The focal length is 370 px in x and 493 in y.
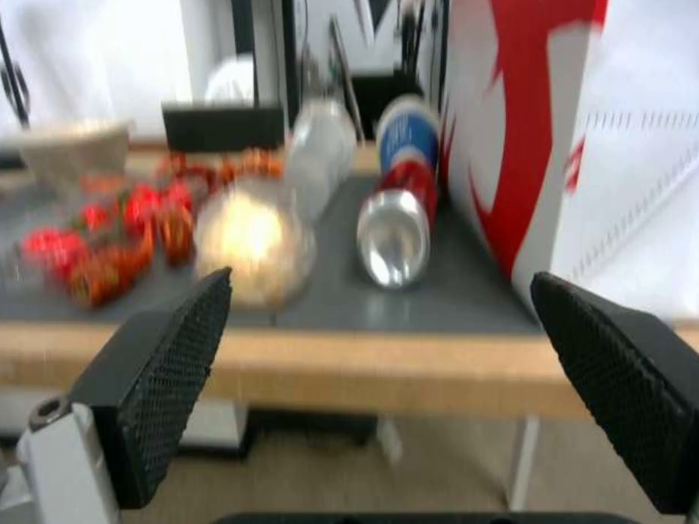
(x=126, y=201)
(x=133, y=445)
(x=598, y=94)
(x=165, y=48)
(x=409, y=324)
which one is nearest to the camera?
(x=133, y=445)

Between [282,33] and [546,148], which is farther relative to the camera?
[282,33]

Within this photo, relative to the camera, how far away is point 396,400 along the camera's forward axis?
209mm

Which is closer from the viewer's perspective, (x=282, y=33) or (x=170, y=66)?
(x=170, y=66)

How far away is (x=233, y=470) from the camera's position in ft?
3.528

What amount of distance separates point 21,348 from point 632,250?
1.276 ft

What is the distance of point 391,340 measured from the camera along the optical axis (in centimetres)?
22.8

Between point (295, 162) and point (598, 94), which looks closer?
point (598, 94)

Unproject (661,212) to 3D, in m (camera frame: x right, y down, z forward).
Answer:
(0.177, -0.021, 0.204)

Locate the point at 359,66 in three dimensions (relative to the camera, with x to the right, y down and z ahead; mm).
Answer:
(71, -1056, 2613)

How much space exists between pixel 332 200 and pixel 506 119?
0.825 feet

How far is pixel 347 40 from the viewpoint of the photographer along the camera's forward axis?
2.578m

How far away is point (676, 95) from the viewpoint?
187mm

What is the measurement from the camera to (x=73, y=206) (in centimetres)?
45.8

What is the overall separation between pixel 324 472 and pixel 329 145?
849mm

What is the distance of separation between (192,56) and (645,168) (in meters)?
0.880

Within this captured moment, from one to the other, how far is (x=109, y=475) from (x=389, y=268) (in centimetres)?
21.8

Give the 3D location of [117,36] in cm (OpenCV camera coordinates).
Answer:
(-49.2, -36.0, 76.9)

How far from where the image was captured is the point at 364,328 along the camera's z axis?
23.9 cm

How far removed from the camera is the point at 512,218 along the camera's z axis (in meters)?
0.258

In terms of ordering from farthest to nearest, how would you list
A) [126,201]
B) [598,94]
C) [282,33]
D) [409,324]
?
1. [282,33]
2. [126,201]
3. [409,324]
4. [598,94]

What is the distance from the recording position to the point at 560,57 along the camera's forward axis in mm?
203

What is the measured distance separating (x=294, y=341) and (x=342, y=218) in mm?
198
